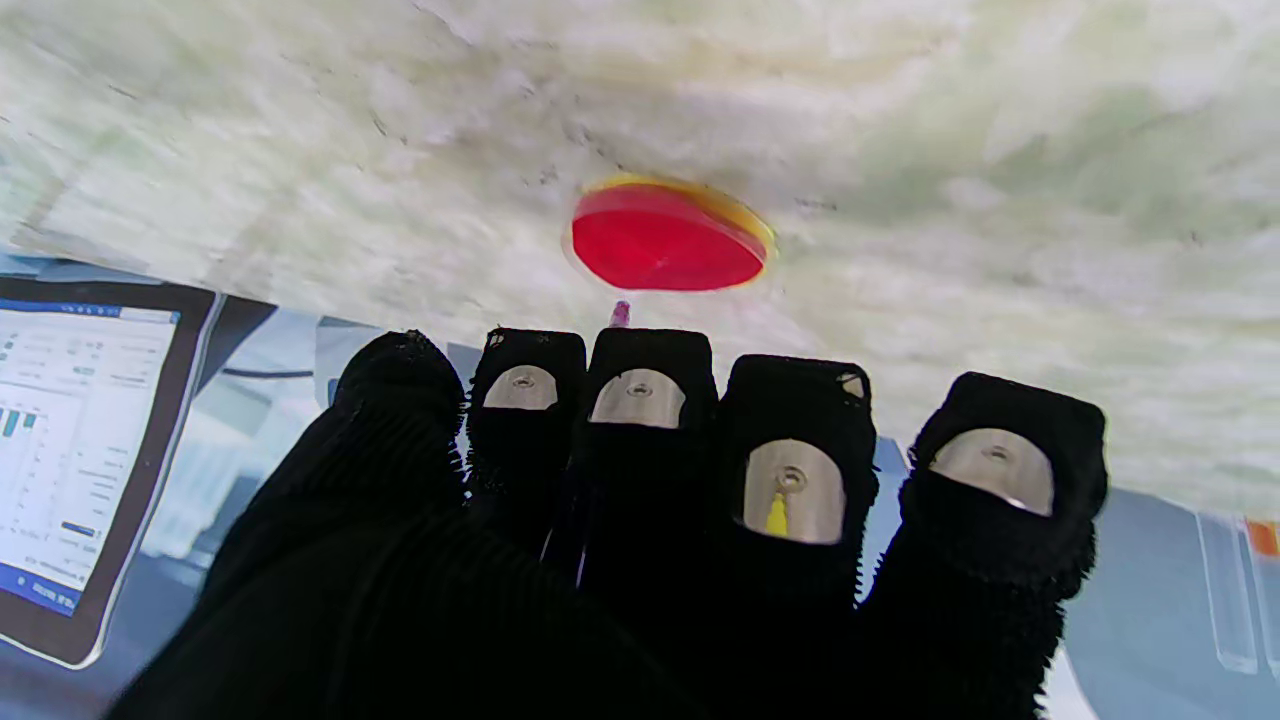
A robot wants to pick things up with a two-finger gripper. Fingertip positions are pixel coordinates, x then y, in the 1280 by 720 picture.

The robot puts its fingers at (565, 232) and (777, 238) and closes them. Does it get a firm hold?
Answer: Yes

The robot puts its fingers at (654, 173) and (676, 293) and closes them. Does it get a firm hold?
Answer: Yes

